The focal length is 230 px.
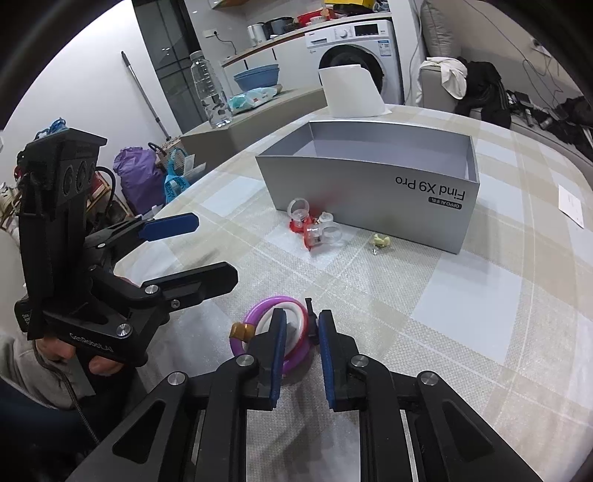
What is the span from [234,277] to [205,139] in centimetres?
54.6

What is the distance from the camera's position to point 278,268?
181mm

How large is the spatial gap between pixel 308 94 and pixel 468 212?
1.965ft

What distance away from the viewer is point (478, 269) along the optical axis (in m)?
0.134

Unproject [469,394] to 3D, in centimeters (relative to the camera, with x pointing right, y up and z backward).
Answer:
(9.3, -7.7, -8.5)

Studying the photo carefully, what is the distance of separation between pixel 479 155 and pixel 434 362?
11.98 inches

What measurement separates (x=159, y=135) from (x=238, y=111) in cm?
100.6

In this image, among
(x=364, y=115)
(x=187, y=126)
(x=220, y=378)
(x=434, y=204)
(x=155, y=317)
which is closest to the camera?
(x=220, y=378)

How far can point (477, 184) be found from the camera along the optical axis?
101 millimetres

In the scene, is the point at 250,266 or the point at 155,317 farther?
the point at 250,266

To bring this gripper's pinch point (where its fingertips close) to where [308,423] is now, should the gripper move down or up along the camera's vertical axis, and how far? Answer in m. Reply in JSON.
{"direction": "down", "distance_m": 0.054}

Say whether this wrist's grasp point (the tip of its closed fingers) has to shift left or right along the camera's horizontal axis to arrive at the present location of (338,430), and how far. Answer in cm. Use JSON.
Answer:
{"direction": "right", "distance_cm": 1.7}

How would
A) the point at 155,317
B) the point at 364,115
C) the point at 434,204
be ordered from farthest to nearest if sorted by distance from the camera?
1. the point at 364,115
2. the point at 434,204
3. the point at 155,317

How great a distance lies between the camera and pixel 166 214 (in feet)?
1.008

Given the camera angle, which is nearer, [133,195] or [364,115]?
[364,115]

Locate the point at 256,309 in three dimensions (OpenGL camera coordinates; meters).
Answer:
(-0.030, -0.034, -0.143)

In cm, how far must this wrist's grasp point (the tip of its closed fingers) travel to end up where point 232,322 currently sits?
6.0

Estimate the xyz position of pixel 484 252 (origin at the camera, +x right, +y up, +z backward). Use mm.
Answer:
(146, 4, -141)

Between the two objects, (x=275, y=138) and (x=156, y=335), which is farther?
(x=275, y=138)

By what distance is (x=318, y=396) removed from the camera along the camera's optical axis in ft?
0.363

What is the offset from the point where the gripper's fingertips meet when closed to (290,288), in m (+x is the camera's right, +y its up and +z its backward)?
(-0.010, 0.014, -0.036)

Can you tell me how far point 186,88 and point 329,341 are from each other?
2.451 m

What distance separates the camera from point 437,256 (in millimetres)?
152

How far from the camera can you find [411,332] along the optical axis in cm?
12.2

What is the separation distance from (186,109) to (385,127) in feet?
7.520

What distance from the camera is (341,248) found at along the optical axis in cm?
17.9

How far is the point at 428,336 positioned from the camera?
0.383 ft
